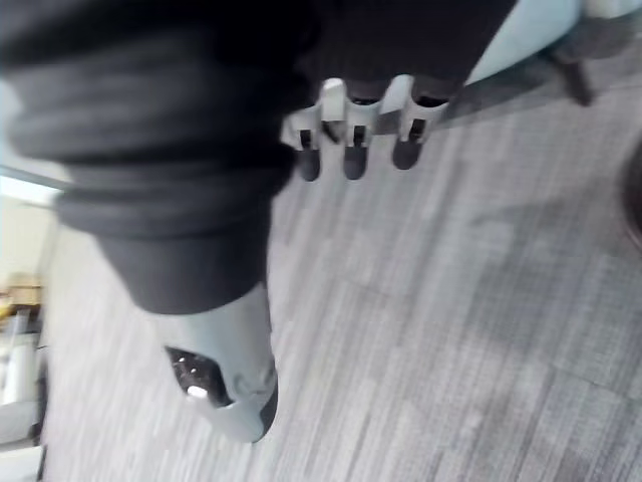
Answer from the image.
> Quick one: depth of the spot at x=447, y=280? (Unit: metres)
Looks like 0.641 m.
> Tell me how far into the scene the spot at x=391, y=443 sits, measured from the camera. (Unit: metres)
It's about 0.653 m away.
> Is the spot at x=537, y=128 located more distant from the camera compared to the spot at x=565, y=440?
Yes
